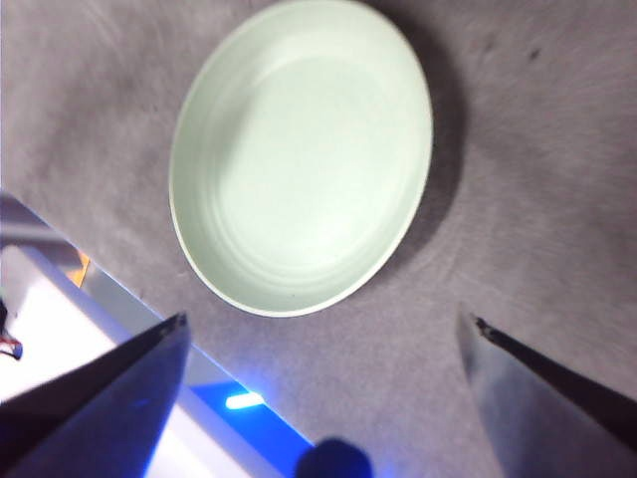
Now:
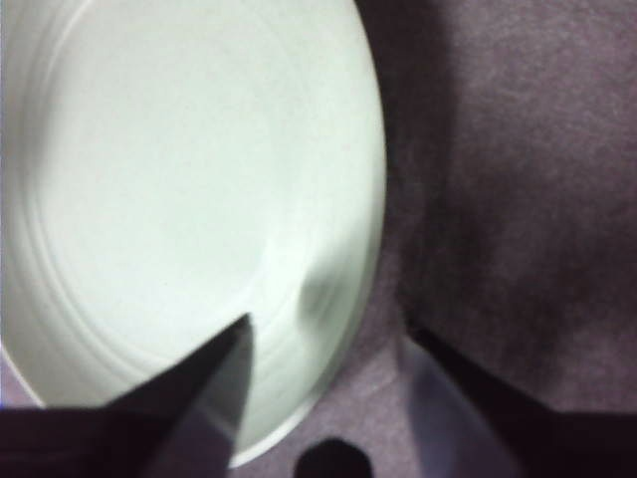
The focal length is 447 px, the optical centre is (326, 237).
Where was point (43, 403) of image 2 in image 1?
[215, 292]
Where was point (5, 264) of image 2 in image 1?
[193, 216]
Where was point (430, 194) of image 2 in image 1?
[454, 156]
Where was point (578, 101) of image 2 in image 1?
[524, 107]
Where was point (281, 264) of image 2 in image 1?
[371, 199]
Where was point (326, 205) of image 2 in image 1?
[399, 163]
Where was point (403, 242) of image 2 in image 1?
[440, 182]
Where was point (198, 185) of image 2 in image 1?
[325, 161]
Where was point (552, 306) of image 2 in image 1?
[516, 205]
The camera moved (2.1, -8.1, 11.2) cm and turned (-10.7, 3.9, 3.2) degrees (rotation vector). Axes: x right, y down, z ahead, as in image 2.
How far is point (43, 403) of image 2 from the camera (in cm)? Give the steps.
In image 1: (215, 292)
Lens distortion: small
Corrected for the turn = (215, 292) rotated by (10.7, -3.9, -3.2) degrees = (184, 216)
Parallax in y = 216 - 403 = -187 px
Pixels from centre = 216 - 237 = -21 px
Depth = (focal length * move down - pixels from centre * move ahead) / parallax = (447 * (-8.1) - (-21) * 11.2) / (-187) = (-3620.7 - (-235.2)) / (-187) = -3385.5 / (-187) = 18.1 cm
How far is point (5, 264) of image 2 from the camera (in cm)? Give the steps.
In image 1: (193, 216)
Lens distortion: small
Corrected for the turn = (193, 216) rotated by (10.7, -3.9, -3.2) degrees = (152, 138)
Parallax in x = 152 - 5 = 147 px
Pixels from centre = 152 - 326 = -174 px
Depth = (focal length * move right - pixels from centre * move ahead) / parallax = (447 * 2.1 - (-174) * 11.2) / 147 = (938.7 - (-1948.8)) / 147 = 2887.5 / 147 = 19.6 cm
